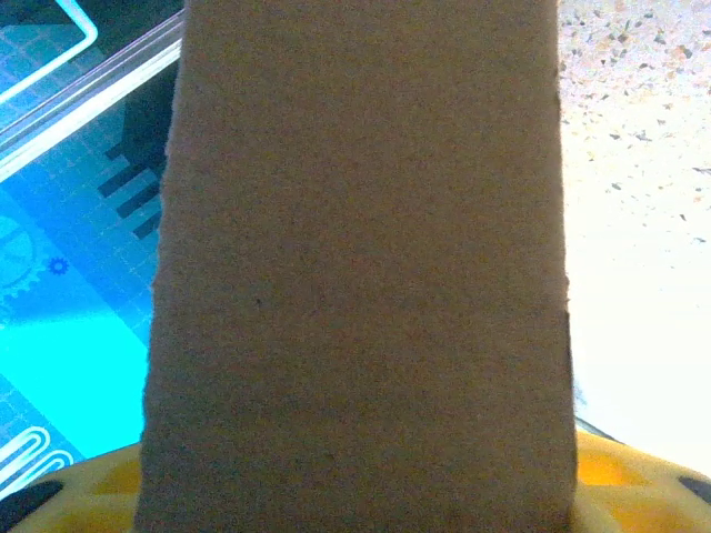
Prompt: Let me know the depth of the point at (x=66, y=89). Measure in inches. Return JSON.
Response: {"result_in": 25.3}

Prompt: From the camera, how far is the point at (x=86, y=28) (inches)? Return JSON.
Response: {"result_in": 22.5}

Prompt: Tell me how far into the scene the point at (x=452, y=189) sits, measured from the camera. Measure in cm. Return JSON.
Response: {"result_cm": 5.7}

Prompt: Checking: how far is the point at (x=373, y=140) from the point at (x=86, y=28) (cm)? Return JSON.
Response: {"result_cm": 69.9}

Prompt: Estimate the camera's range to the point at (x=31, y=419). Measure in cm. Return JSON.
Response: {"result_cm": 69.2}

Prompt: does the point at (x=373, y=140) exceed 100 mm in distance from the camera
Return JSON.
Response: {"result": false}

